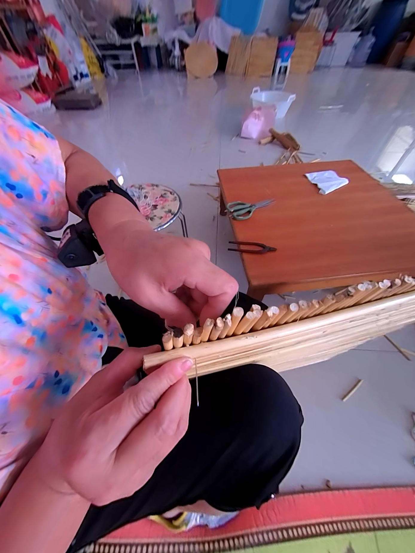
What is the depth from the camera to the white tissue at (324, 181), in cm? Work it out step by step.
Opposite edges: (304, 175), (348, 182)
Real span across the line of sight ≈ 20.0 cm
Apparent span = √((348 − 304)² + (182 − 175)²) = 45 px
Focal length ≈ 200 px
Distance = focal length × real span ÷ apparent span = 200 × 20.0 ÷ 45 = 88.9 cm
